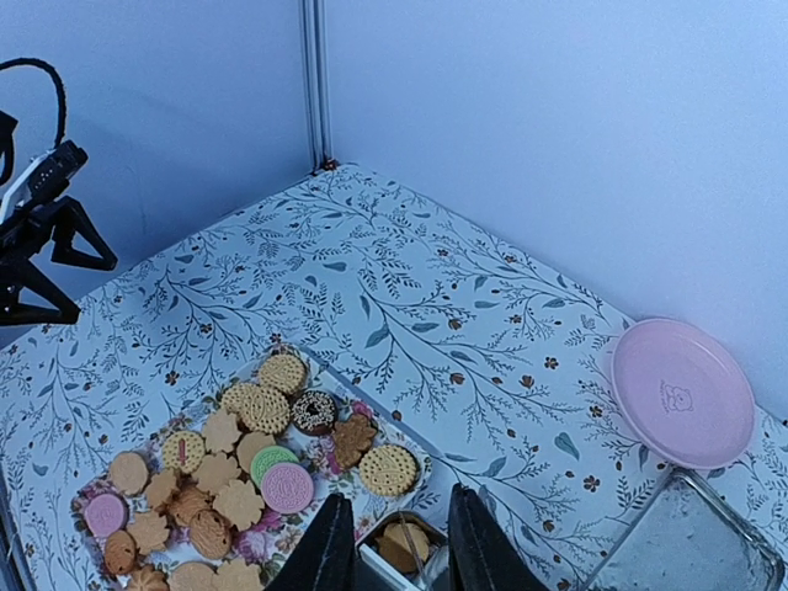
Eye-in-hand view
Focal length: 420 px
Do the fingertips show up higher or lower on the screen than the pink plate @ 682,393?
In the photo, the fingertips appear lower than the pink plate @ 682,393.
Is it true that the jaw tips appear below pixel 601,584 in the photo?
Nope.
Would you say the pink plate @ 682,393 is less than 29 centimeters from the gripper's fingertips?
Nope.
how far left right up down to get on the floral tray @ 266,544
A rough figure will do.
Left 11 centimeters / down 22 centimeters.
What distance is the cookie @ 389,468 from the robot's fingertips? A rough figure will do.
About 26 centimeters.
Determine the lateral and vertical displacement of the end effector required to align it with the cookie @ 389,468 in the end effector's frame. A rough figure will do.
Left 1 centimeter / down 19 centimeters.
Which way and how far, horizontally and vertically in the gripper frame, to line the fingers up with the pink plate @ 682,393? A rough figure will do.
Right 32 centimeters / down 18 centimeters.
